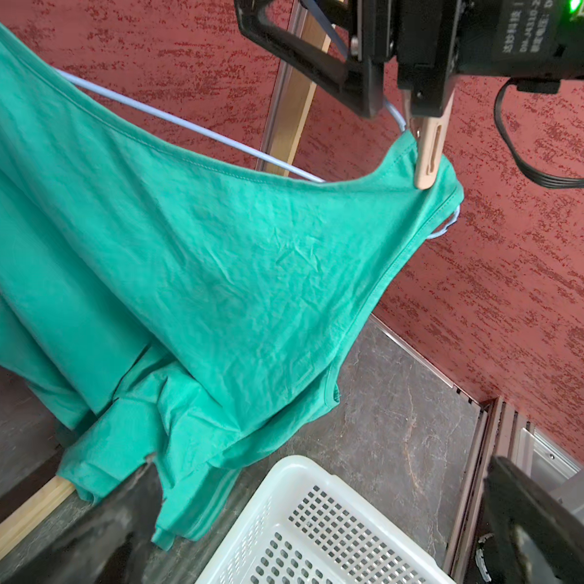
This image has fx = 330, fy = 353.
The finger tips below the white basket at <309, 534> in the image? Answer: No.
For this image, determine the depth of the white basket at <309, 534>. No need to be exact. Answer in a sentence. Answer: That's 406 mm.
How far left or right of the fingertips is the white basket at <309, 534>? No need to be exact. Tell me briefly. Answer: 18 mm to the left, more or less.
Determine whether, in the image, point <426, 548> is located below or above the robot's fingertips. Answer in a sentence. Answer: In the image, point <426, 548> is below the robot's fingertips.
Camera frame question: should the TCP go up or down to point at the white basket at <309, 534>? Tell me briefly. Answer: Down, in its own frame.
